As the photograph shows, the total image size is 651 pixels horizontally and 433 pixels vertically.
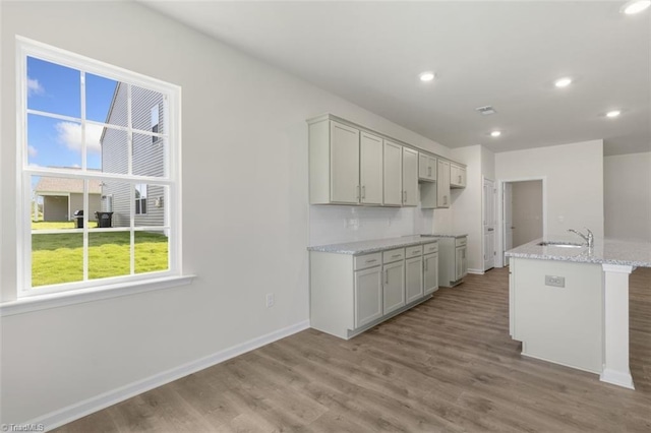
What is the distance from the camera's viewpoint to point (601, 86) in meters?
3.57

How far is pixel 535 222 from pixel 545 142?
310 cm

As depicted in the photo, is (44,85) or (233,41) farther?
(233,41)

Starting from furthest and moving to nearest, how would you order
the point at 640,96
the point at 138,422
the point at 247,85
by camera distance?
the point at 640,96, the point at 247,85, the point at 138,422

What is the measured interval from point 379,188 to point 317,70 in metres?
1.61

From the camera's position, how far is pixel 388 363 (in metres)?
2.61

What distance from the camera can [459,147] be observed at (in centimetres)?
681

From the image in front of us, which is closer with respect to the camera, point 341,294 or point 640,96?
point 341,294

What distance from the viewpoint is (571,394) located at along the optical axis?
213 cm

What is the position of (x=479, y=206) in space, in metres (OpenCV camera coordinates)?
(3.24, -0.20, 6.46)

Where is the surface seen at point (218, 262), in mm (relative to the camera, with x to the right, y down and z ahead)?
(-927, 400, 2654)

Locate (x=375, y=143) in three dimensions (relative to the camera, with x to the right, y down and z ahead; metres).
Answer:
(0.64, -0.93, 3.92)

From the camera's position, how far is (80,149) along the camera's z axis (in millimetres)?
2035

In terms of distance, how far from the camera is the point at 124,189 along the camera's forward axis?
224cm

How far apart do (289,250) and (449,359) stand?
1.81 meters

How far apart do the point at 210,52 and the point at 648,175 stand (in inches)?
385

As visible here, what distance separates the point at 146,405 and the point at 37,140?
1.82m

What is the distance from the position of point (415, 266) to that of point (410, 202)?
103 centimetres

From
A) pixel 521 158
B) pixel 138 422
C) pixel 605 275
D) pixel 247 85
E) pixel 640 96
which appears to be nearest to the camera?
pixel 138 422

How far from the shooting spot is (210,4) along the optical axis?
2207 mm

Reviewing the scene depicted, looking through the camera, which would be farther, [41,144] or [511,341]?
[511,341]

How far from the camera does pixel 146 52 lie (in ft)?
7.39

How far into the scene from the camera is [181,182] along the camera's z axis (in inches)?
95.2
